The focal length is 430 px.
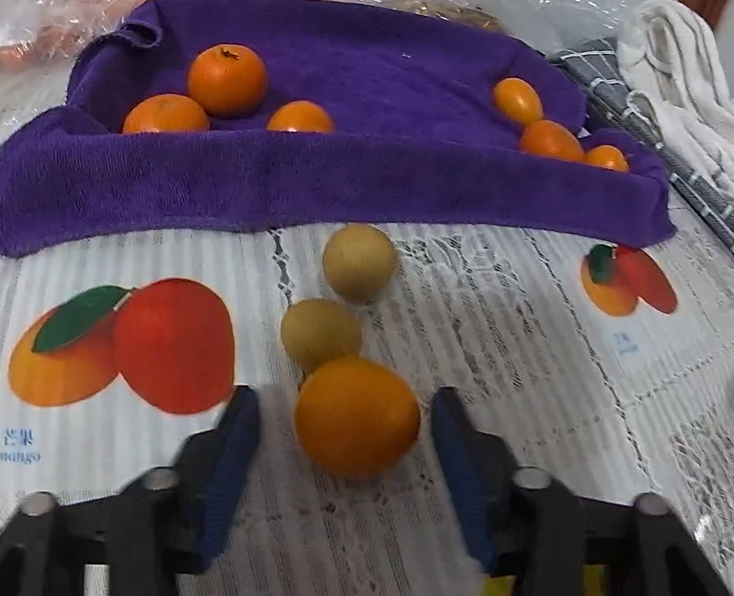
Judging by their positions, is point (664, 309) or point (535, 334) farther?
point (664, 309)

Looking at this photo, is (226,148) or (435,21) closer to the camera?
(226,148)

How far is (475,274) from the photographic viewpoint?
0.181m

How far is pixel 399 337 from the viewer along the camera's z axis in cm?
15.4

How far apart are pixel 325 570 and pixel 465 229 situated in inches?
6.03

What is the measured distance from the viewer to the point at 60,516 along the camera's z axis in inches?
2.35

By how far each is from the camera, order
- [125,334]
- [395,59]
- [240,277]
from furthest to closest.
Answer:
[395,59] → [240,277] → [125,334]

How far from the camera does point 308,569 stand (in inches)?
3.93

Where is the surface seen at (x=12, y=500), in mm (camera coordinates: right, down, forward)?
(-104, 62, 84)

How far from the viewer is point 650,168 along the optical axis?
0.222 meters

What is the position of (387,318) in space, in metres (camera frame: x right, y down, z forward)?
(0.007, 0.007, 0.157)

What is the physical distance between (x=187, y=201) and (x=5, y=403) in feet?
0.331

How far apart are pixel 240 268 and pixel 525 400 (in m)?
0.117

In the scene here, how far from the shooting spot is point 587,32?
364 mm

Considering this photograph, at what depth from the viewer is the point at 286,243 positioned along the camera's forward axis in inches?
6.56

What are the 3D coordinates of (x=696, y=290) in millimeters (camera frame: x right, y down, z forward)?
(218, -3, 222)

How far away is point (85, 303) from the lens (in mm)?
130

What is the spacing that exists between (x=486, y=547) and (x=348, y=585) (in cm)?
5.2

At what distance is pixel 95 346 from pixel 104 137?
0.249 feet

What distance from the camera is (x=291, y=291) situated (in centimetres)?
15.4

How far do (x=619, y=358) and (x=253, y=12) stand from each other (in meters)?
0.323

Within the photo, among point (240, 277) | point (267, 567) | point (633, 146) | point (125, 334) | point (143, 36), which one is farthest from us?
point (633, 146)

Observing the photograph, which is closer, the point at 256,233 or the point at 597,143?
the point at 256,233
